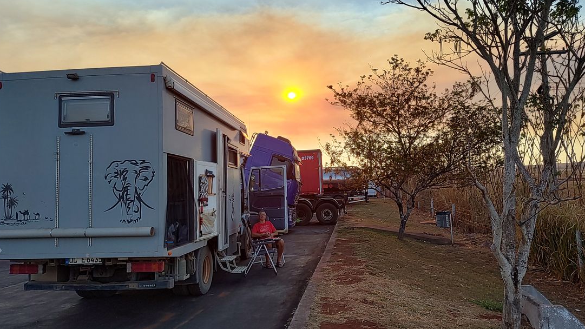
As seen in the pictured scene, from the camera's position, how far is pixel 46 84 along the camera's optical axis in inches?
231

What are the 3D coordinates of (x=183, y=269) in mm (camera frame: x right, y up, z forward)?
(-1517, -1469, 6362)

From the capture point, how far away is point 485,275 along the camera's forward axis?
9.44 meters

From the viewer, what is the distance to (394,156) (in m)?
11.8

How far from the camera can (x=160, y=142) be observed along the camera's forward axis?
574cm

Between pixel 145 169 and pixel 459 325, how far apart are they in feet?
14.0

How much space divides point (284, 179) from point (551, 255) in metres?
7.07

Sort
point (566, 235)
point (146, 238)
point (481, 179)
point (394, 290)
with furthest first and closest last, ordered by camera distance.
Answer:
point (481, 179)
point (566, 235)
point (394, 290)
point (146, 238)

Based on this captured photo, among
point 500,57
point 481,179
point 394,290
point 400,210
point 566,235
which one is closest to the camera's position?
point 500,57

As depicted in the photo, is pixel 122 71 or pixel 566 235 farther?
pixel 566 235

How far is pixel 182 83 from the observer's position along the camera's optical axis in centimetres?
642

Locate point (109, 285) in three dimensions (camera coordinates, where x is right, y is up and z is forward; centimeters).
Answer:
(-237, -157, 592)

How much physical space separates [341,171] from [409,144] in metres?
5.50

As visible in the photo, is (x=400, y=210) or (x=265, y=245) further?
(x=400, y=210)

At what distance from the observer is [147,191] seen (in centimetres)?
566

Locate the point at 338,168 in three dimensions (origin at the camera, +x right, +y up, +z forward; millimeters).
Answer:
(1768, -156, 17426)

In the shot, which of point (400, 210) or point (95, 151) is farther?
point (400, 210)

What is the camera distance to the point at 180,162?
7.09 meters

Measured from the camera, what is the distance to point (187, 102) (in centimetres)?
667

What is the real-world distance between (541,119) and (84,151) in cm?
575

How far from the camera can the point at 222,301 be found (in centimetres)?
699

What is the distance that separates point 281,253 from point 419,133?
5.06 m

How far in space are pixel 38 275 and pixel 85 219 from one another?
122 centimetres
